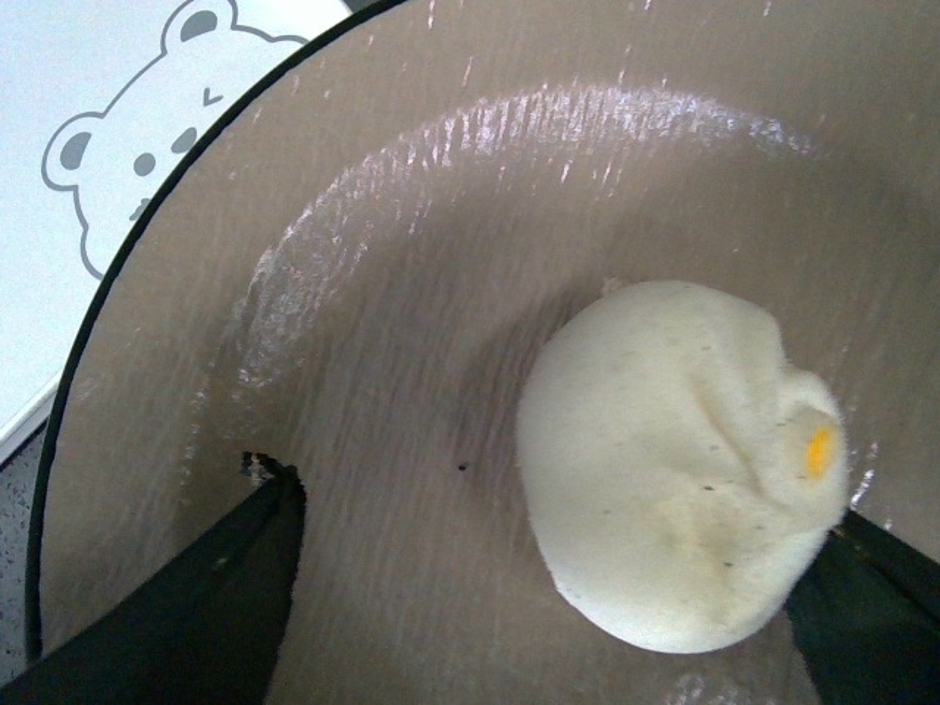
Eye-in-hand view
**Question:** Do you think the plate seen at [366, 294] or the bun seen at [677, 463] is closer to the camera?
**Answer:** the bun

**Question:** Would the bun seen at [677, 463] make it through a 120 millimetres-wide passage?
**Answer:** yes

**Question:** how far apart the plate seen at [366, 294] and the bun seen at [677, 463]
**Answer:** 94 millimetres

